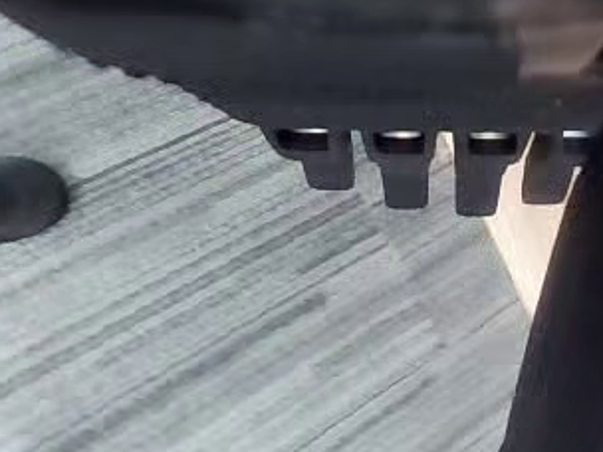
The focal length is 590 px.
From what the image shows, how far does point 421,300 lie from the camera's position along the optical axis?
637mm

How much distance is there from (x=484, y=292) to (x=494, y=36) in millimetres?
636

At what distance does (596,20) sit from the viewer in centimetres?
4.6

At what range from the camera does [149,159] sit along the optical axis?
59.0 cm

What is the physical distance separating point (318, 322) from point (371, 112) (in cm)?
54.5

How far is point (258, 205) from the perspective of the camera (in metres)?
0.607

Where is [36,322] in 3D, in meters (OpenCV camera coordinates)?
(-0.220, 0.085, 0.572)

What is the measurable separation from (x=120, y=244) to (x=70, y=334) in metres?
0.087

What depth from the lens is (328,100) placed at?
76 mm

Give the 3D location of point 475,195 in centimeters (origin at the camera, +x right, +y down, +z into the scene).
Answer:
(4.7, -0.9, 15.7)

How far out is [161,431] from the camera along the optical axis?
58.8 centimetres

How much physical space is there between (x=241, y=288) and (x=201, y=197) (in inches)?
3.68

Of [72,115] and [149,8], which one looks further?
[72,115]

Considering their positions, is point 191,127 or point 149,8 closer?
point 149,8

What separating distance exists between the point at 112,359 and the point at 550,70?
1.890ft

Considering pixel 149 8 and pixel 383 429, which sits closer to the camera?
pixel 149 8

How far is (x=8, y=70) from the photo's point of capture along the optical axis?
57.2 cm

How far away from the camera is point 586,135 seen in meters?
0.084

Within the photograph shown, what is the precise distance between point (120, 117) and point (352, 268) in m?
0.250

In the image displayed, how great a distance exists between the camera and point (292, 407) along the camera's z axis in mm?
610

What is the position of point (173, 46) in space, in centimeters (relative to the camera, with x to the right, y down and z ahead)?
(-1.1, -1.7, 6.1)
